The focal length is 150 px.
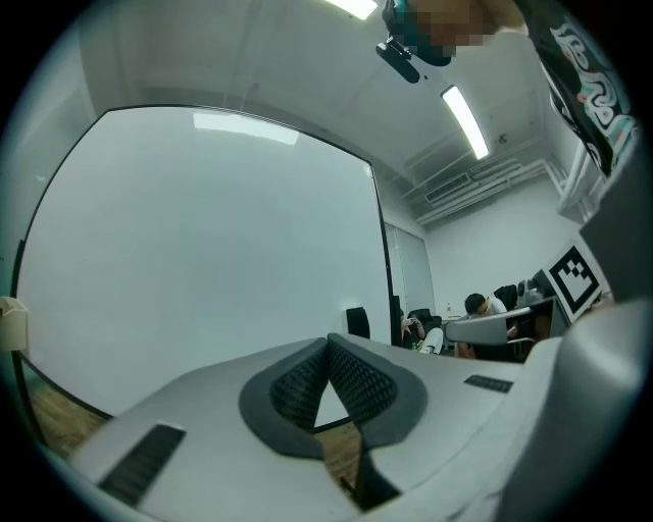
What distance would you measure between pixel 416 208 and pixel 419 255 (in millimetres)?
1298

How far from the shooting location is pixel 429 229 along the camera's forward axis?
10.811 ft

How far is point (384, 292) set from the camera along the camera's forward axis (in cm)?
42.3

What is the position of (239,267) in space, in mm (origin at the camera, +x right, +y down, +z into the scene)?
(-164, 14, 264)

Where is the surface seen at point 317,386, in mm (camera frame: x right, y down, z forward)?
(-6, 79, 80)

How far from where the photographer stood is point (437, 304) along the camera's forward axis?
278.6 centimetres

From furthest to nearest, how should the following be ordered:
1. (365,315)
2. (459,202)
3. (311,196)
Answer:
1. (459,202)
2. (311,196)
3. (365,315)

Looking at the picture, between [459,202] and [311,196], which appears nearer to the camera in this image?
[311,196]

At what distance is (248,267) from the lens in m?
0.273

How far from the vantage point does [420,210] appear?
3.302m

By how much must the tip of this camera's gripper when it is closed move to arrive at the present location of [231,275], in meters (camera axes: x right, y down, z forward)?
(-0.184, -0.025, 0.144)

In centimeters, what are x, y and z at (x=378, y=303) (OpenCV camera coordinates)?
(13.9, 11.8, 40.2)

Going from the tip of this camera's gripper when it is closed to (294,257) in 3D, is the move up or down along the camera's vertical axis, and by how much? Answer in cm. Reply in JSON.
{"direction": "up", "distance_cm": 5.9}

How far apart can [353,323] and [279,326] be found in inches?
6.02

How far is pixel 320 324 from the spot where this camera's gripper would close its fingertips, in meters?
0.218

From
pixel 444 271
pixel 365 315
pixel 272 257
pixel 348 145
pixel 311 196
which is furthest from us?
pixel 444 271

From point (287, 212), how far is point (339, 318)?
272 mm

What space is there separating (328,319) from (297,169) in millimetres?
400

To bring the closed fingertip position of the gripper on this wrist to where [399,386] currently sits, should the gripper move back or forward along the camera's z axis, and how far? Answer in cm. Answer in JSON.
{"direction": "back", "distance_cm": 6.4}

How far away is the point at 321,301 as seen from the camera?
0.326m

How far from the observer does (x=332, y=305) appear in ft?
1.100

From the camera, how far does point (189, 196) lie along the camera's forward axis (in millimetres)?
242

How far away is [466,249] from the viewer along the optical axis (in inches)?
99.39

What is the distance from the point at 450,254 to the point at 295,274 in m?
3.671

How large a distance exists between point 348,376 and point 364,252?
0.374 m

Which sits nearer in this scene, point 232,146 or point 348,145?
point 232,146

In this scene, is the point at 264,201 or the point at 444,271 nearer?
the point at 264,201
